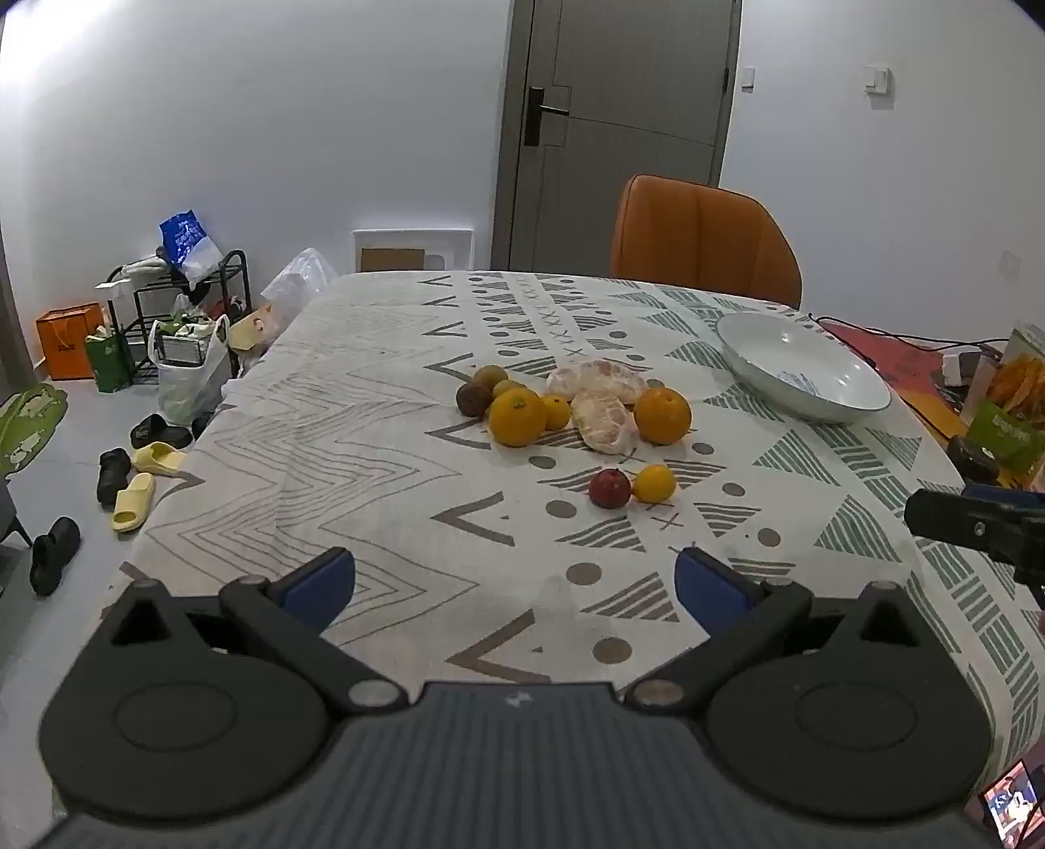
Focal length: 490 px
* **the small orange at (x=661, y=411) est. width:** 4.2 cm.
